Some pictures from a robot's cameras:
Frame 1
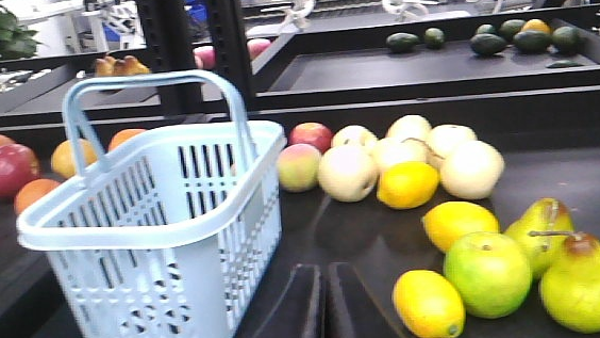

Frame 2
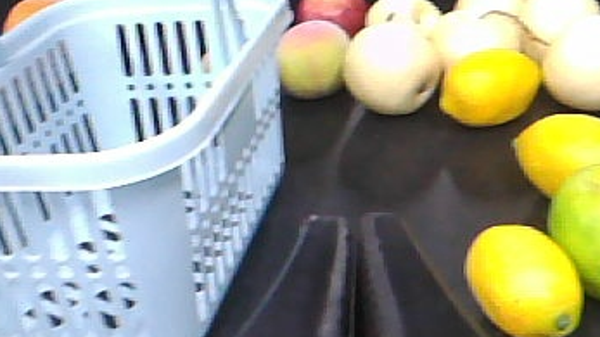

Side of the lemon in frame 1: right.
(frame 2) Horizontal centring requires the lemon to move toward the left.
